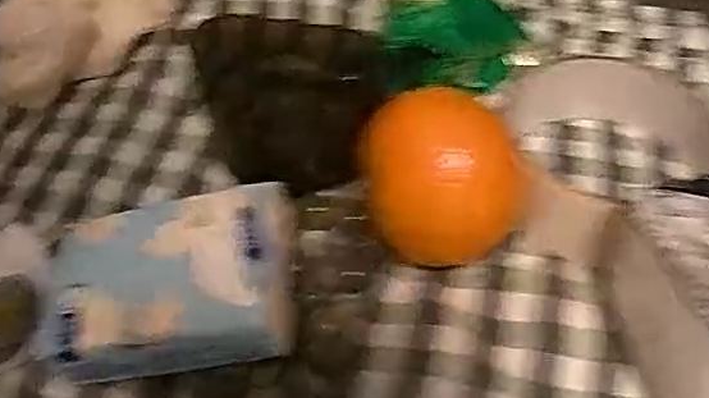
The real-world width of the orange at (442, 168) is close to 4.8 cm.
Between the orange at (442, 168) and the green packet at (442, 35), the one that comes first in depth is the orange.
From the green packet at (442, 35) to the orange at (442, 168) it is 8.4 cm.
